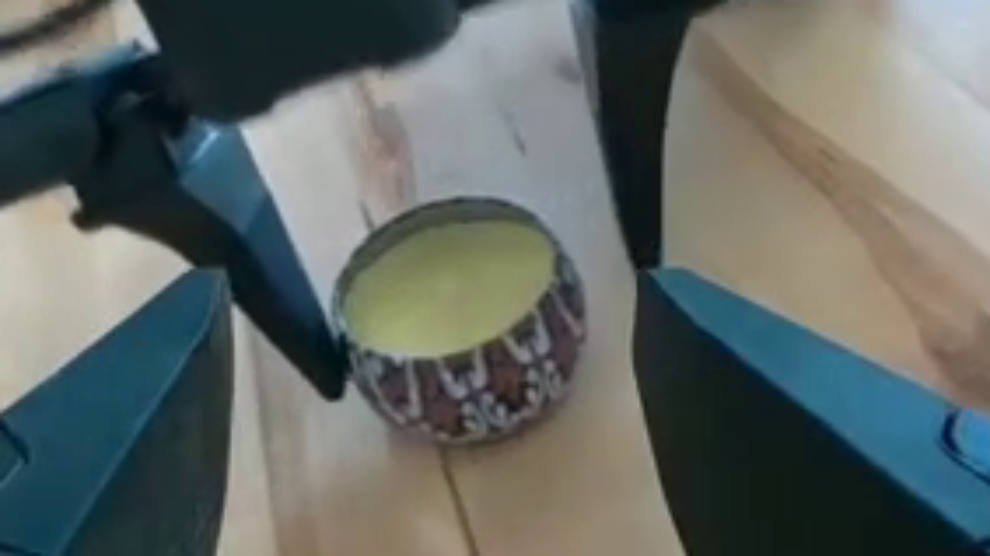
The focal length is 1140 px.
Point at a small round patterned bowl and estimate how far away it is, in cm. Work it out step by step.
Position in the image: (463, 288)
Endpoints: (426, 208), (501, 434)
Apparent size = √((501 - 426)² + (434 - 208)²) = 238 px
Physical size ≈ 6.2 cm
Distance = focal length × physical size / apparent size = 1140 × 6.2 / 238 = 29.7 cm
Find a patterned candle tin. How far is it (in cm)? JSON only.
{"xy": [463, 400], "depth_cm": 26.4}
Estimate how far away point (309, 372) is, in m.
0.281
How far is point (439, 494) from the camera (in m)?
0.272
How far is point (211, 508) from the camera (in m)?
0.091
